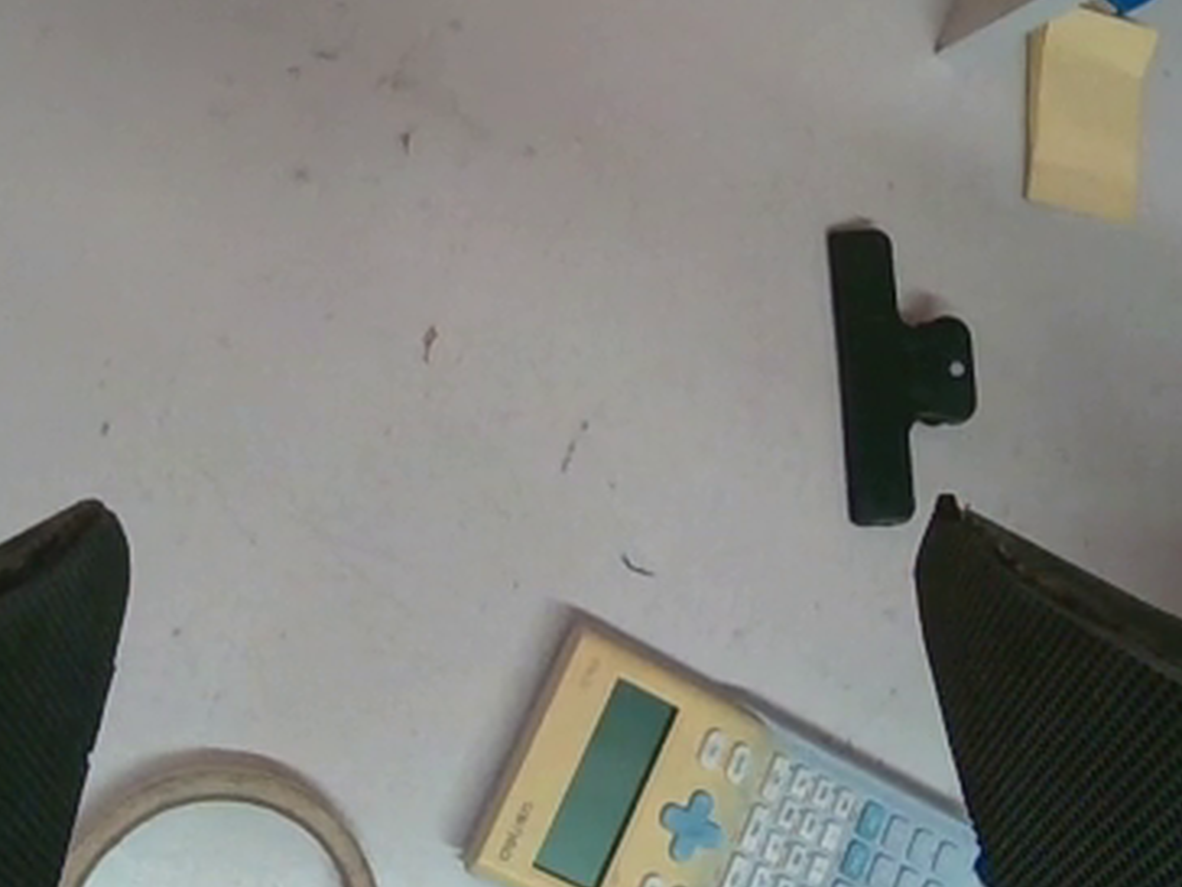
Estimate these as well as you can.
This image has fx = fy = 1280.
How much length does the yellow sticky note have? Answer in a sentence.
The estimated length of the yellow sticky note is 7.3 cm.
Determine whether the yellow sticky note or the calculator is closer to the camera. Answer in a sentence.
For the yellow sticky note versus the calculator, closer to the camera is the calculator.
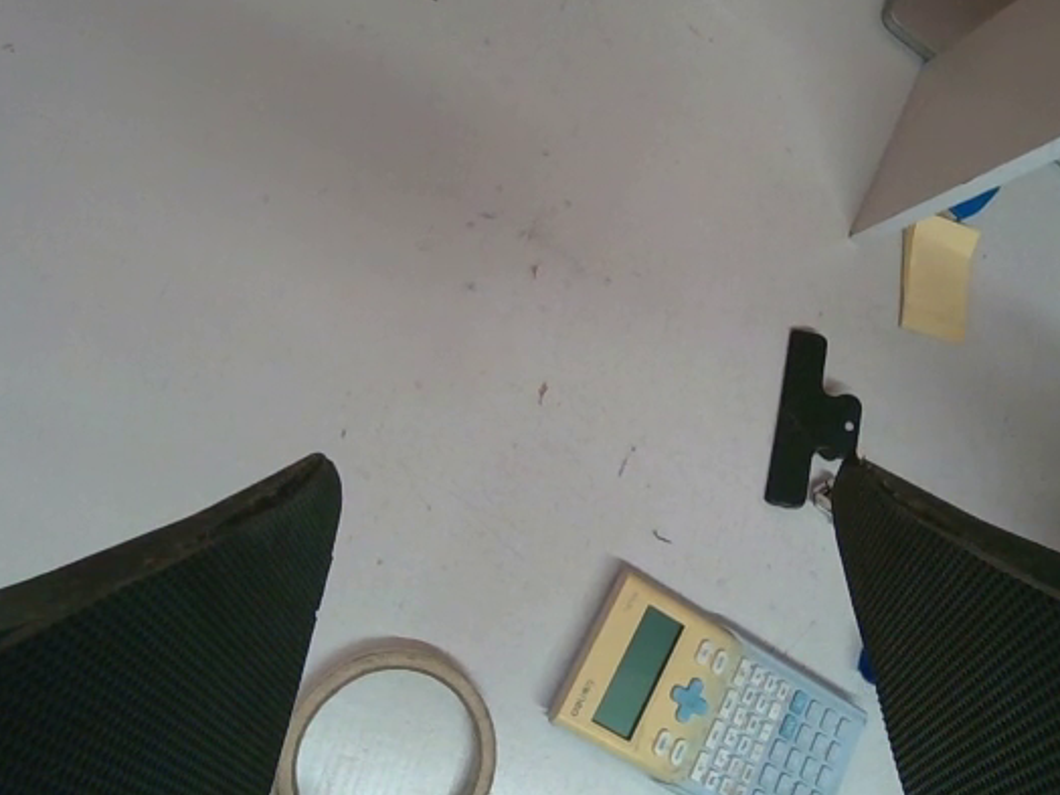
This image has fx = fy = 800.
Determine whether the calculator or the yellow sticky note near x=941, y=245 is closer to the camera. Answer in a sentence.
For the calculator versus the yellow sticky note near x=941, y=245, closer to the camera is the calculator.
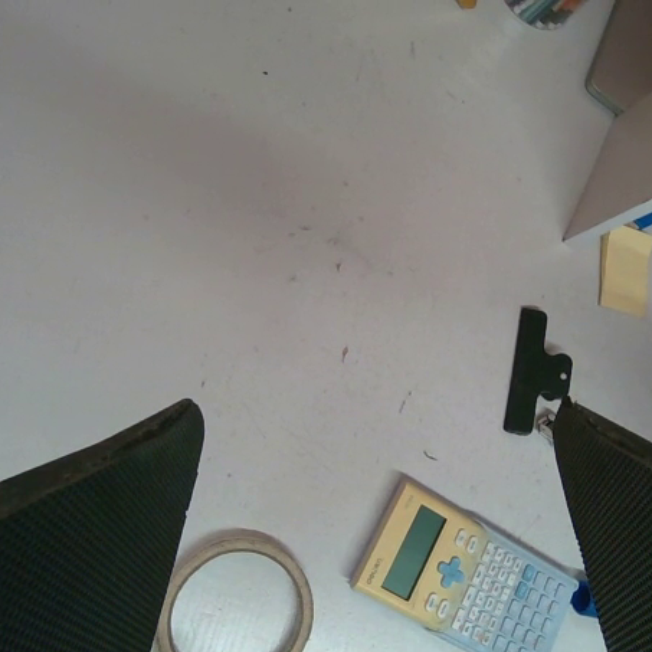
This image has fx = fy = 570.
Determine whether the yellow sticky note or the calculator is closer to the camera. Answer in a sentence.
For the yellow sticky note versus the calculator, closer to the camera is the calculator.
